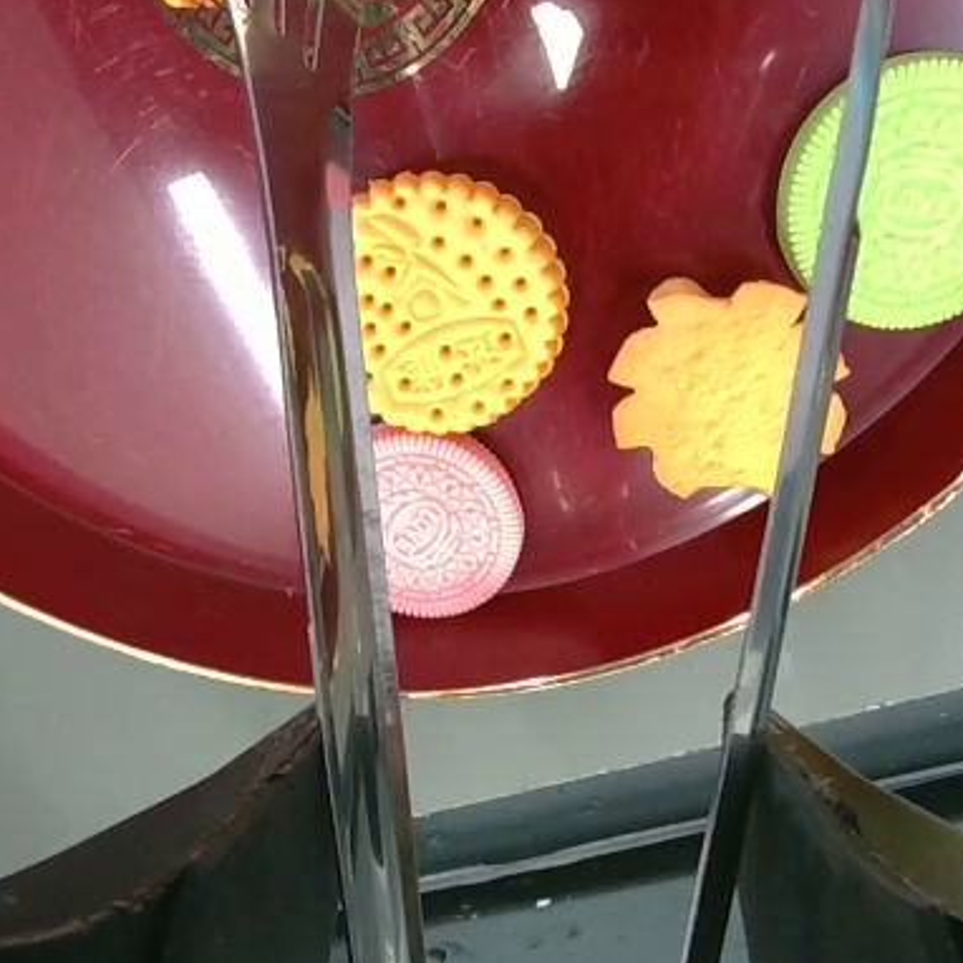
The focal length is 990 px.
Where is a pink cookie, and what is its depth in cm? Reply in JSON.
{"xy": [452, 510], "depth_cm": 20.6}
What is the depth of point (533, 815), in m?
0.28
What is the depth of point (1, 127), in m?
0.18
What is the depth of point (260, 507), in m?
0.22
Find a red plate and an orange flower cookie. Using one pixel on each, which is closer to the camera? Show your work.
Red plate: at (3, 339), depth ~ 20.5 cm
Orange flower cookie: at (462, 278), depth ~ 17.7 cm
Depths: 17.7 < 20.5
Answer: orange flower cookie
